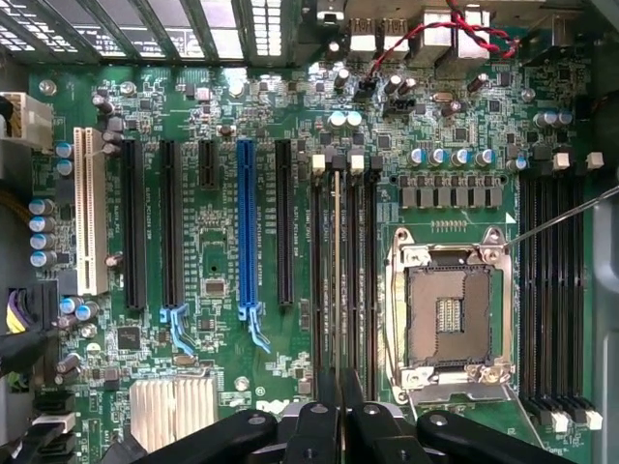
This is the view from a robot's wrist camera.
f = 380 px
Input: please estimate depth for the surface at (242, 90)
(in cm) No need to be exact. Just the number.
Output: 21
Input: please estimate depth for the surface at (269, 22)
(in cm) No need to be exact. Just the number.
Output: 17
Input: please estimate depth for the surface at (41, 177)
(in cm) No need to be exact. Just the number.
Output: 20
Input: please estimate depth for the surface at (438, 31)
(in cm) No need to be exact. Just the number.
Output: 19
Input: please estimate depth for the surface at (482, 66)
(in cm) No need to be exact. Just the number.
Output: 22
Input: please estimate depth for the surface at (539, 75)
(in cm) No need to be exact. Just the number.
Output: 23
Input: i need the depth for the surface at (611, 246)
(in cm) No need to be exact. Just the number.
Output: 22
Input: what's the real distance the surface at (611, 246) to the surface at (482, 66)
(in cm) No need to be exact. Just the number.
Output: 13
